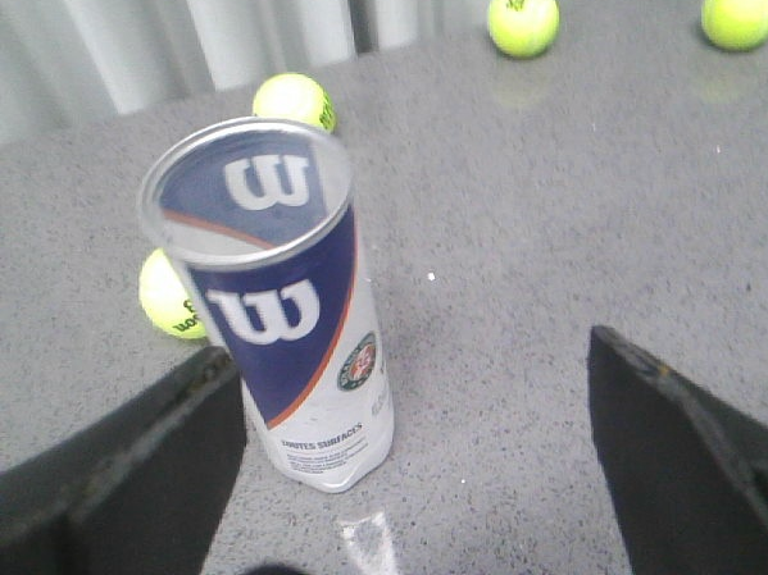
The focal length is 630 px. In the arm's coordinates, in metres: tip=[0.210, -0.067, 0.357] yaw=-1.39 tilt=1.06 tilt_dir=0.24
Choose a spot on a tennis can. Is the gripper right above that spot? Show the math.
Tennis can: at (298, 331)
Going straight down, the gripper lands: below the picture
Error right in the picture ≈ -0.047 m
Error up in the picture ≈ 0.073 m
Picture right, in the arm's axes = (cos(yaw), sin(yaw)) = (cos(-1.39), sin(-1.39)) = (0.180, -0.984)
Picture up, in the arm's axes = (-sin(yaw), cos(yaw)) = (0.984, 0.180)
Move = error right · picture right + error up · picture up = -0.047 · (0.180, -0.984) + 0.073 · (0.984, 0.180) = (0.063, 0.059) m
Goal = tip + move = (0.210, -0.067) + (0.063, 0.059) = (0.273, -0.008) m
Length of the move = √(0.063² + 0.059²) = 0.086 m
Lined up (within 0.02 m)? 0.086 ≥ 0.02, so no
